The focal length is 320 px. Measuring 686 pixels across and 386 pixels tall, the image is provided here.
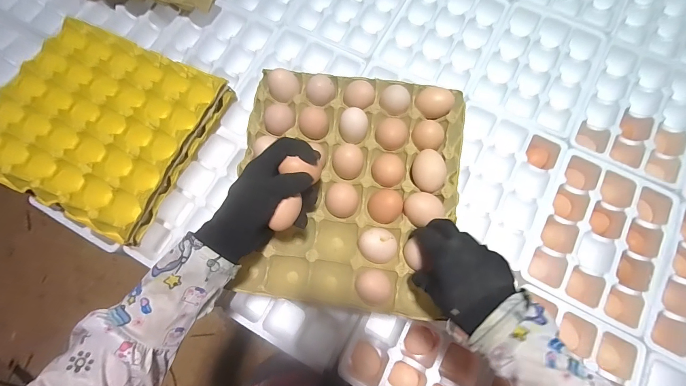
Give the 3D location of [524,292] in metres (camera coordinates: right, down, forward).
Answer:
(0.159, 0.087, 0.282)

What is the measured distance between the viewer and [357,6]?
0.64 metres

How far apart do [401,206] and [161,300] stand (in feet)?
0.85

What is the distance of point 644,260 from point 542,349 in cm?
40.4

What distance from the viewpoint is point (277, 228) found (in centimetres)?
32.1

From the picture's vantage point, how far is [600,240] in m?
0.52

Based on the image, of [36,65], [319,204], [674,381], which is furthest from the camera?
[36,65]

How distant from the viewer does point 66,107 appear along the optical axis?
19.80 inches

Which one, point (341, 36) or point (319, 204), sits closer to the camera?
point (319, 204)

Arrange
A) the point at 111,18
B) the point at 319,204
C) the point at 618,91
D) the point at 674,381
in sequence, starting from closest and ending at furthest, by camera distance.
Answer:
the point at 319,204
the point at 674,381
the point at 618,91
the point at 111,18

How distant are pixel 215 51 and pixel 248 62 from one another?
0.07 metres

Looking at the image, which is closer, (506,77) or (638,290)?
(638,290)

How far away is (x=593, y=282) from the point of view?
49.3cm

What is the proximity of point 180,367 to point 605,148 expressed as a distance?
4.700 feet

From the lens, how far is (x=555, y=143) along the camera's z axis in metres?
0.55

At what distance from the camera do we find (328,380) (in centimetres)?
36.5

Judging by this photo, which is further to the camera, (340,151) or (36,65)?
(36,65)

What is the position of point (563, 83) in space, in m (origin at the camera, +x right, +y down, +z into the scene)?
(0.401, -0.199, 0.585)

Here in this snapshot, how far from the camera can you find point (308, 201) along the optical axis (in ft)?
1.16

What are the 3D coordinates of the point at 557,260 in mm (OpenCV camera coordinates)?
(333, 104, 500)

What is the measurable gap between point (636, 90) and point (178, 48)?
0.85 meters

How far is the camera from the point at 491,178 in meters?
0.53

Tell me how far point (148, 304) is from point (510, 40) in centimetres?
70.9
